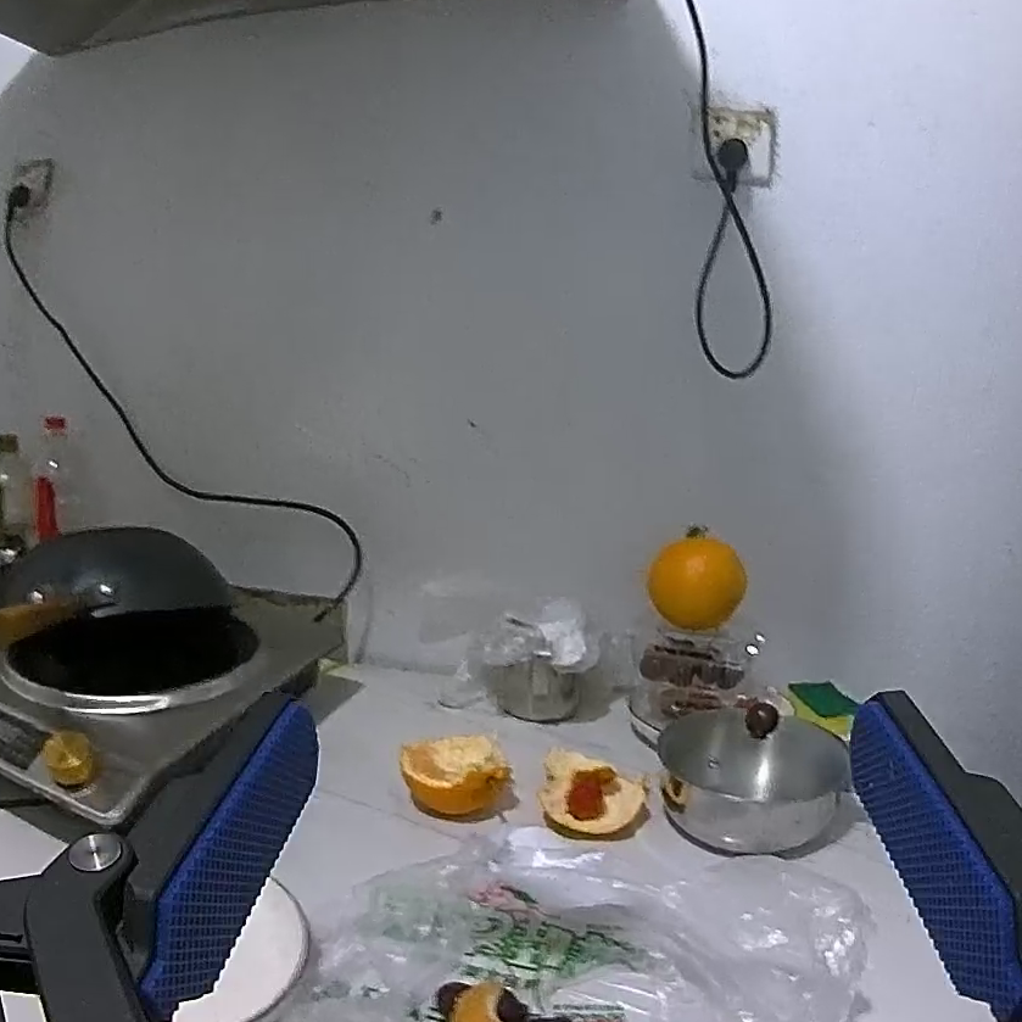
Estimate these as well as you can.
[request] Is the width of the whole orange at <698, 579> greater than 200 mm? Answer yes or no.
[reply] no
[request] To get the white plate at <264, 964> over to the whole orange at <698, 579>, would it have to go right or left in the image?
[reply] right
[request] In the image, going from the printed plastic bag at <731, 970> to the whole orange at <698, 579>, is the direction up or down?
[reply] up
[request] On the screen, which way vertically is the silver induction cooker from the white plate at <264, 964>? Up or down?
[reply] up
[request] Pretend the robot grabs the white plate at <264, 964> and brings it to the printed plastic bag at <731, 970>. Does the gripper carry it left or right in the frame?
[reply] right
[request] Which horizontal direction does the whole orange at <698, 579> take toward the silver induction cooker in this image, right or left?
[reply] left
[request] Destination is the silver induction cooker. Moving the white plate at <264, 964> there: closer to the camera or farther from the camera?
[reply] farther
[request] The whole orange at <698, 579> stays put; to reach it, must the white plate at <264, 964> move farther from the camera or closer to it?
[reply] farther
